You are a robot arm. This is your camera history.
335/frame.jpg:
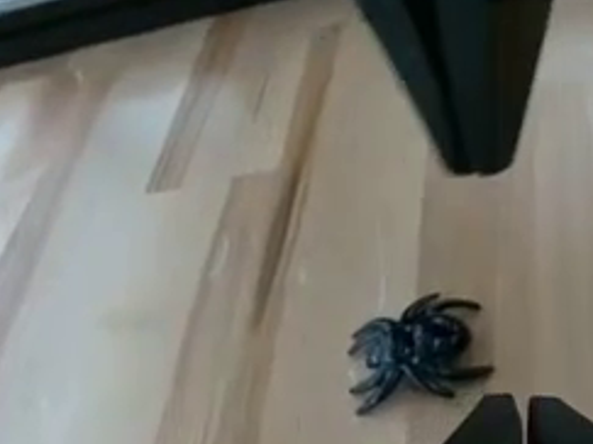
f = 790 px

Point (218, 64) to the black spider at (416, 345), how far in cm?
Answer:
15.1 cm
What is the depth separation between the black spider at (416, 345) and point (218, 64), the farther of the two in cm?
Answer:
11.9 cm
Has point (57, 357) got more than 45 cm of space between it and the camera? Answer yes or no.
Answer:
no
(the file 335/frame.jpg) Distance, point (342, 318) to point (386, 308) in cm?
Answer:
1.1 cm
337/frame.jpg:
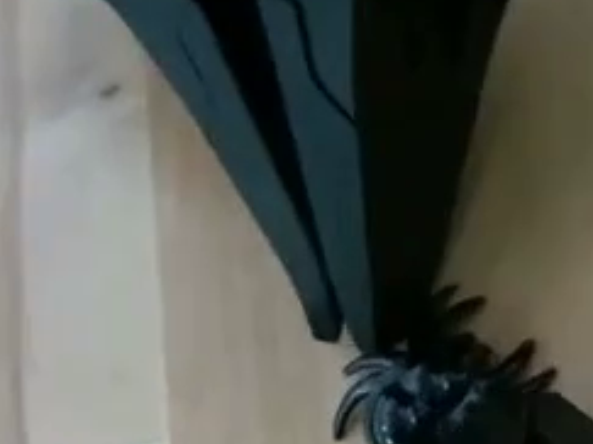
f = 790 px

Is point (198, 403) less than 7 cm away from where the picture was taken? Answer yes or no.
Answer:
no
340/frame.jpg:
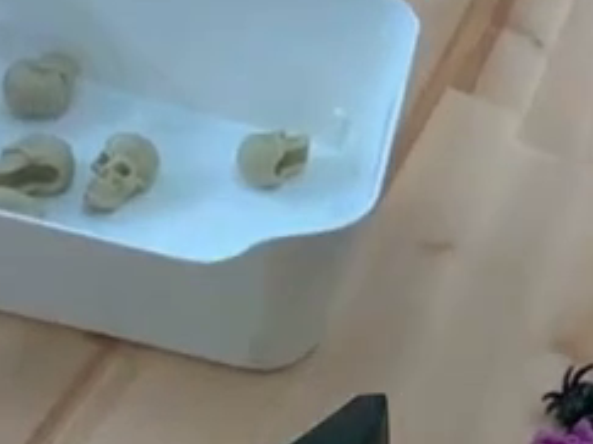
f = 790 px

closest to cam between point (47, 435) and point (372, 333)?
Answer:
point (47, 435)
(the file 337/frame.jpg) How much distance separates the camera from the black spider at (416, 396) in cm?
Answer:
10.2 cm
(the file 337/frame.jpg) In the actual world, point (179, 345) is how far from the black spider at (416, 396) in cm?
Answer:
4.6 cm
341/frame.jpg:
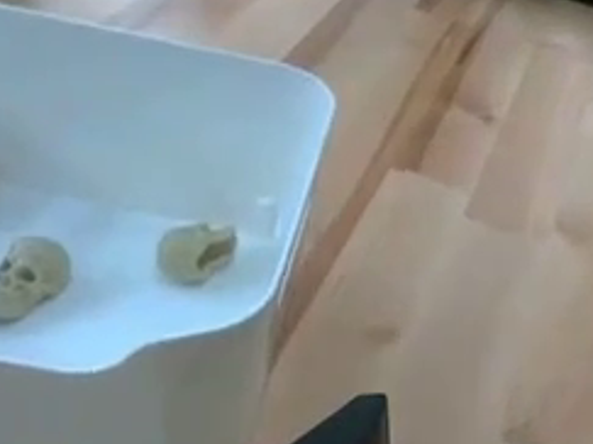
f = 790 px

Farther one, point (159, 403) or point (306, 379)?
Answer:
point (306, 379)
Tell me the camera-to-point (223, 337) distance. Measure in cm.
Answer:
20.4 cm
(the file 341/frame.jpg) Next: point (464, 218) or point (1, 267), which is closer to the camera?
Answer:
point (1, 267)
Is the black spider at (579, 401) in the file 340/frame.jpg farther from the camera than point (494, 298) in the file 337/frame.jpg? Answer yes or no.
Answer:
yes
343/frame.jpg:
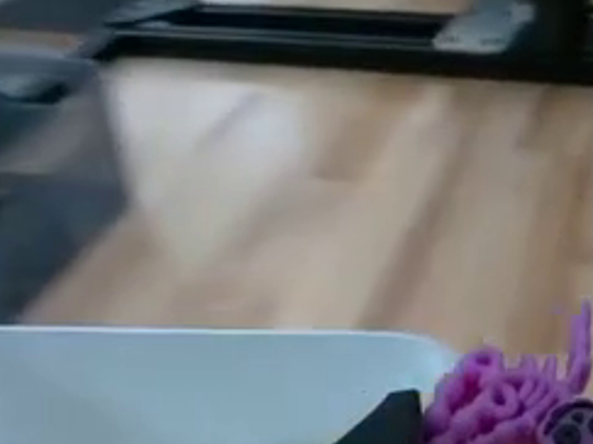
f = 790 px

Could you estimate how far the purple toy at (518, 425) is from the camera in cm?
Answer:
10.0 cm
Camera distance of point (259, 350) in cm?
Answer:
28.3 cm
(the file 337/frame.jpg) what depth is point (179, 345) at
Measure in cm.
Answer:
13.2 cm
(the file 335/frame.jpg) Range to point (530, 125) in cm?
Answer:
20.1 cm
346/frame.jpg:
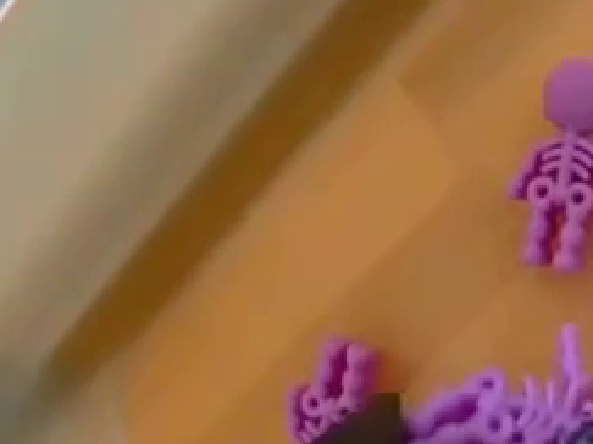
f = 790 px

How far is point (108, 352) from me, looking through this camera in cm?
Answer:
17.7 cm
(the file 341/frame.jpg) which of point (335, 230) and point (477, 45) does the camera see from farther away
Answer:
point (477, 45)
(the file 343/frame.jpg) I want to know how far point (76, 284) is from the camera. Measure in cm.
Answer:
46.6 cm
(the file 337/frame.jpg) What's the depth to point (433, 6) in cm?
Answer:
8.5 cm
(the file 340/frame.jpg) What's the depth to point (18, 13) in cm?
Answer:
35.6 cm
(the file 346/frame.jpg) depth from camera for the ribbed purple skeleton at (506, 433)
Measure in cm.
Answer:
11.2 cm
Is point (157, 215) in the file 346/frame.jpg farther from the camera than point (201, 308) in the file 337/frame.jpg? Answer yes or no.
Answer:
yes
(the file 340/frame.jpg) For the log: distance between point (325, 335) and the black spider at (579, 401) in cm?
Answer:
9.8 cm
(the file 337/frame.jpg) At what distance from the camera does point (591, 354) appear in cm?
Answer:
9.7 cm
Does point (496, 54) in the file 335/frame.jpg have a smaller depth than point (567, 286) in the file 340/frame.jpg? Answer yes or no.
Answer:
yes
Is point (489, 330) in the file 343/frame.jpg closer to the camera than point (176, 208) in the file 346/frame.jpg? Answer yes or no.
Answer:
no
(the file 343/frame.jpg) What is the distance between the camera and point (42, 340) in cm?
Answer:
30.4 cm
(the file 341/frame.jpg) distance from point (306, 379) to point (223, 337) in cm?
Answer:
9.5 cm
